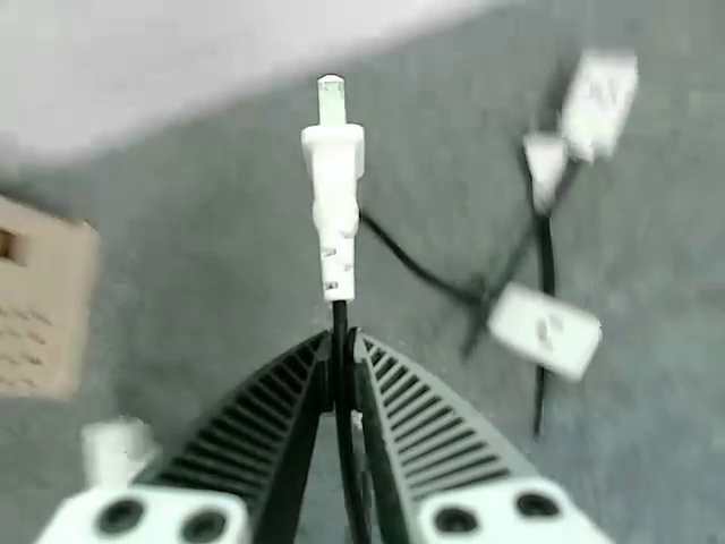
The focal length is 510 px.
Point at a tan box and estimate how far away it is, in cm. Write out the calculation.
Pixel: (40, 299)
Edges: (49, 214), (49, 397)
Apparent size = 397 - 214 = 183 px
Real size ≈ 14.1 cm
Distance from the camera = focal length * real size / apparent size = 510 * 14.1 / 183 = 39.3 cm
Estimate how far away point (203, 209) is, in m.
0.391
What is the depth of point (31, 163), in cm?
48.7
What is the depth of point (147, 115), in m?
0.439
